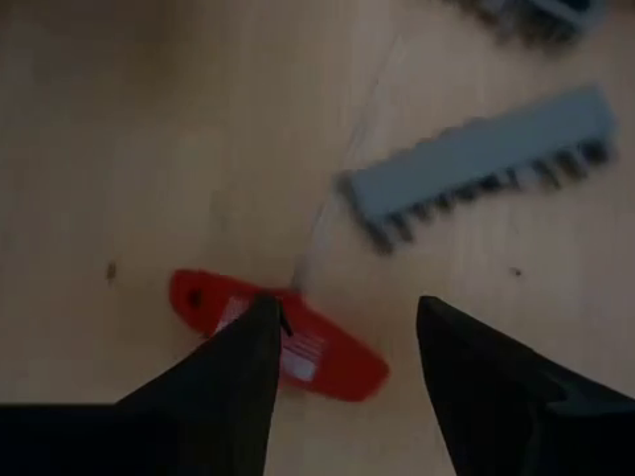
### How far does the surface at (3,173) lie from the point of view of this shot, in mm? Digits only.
172

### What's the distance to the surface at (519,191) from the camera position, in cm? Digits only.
14

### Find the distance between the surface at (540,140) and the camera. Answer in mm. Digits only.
135

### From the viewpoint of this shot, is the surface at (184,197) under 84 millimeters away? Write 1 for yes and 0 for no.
0

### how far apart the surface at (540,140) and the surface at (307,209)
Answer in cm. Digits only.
8

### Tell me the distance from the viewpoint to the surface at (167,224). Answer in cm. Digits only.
16

